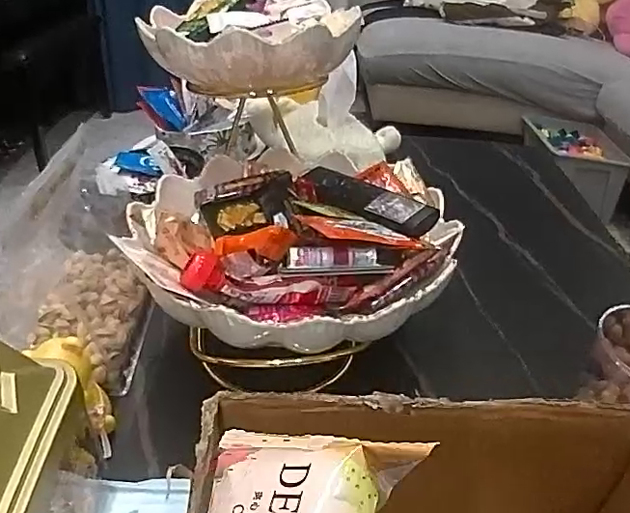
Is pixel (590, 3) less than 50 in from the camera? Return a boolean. false
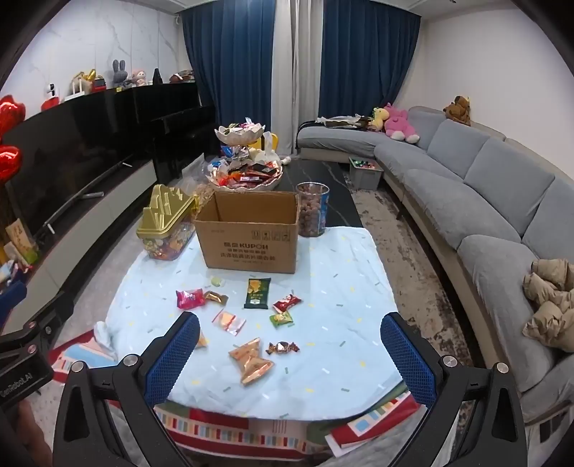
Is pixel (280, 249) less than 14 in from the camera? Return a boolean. false
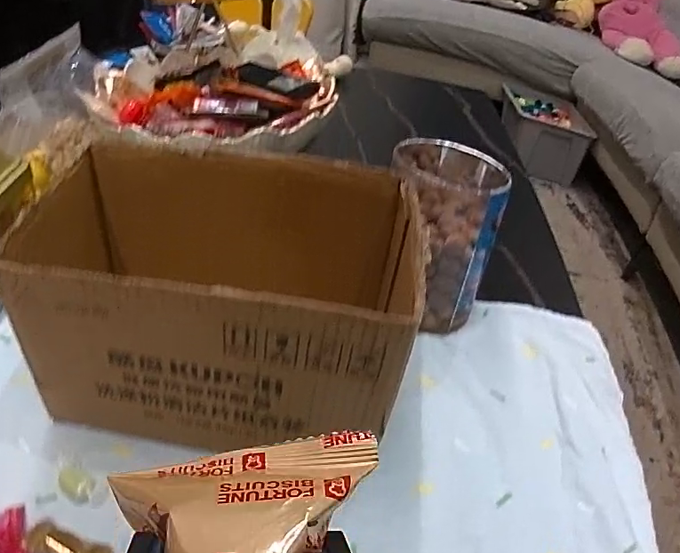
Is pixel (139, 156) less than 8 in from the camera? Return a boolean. false
